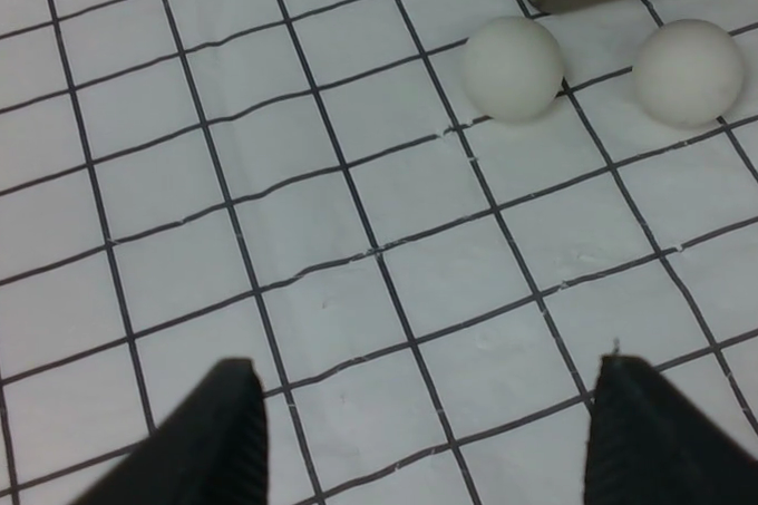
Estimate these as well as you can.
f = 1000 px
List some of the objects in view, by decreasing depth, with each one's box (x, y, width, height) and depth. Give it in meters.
- white ball: [463, 17, 101, 106]; 0.382 m
- white ball: [633, 20, 112, 108]; 0.375 m

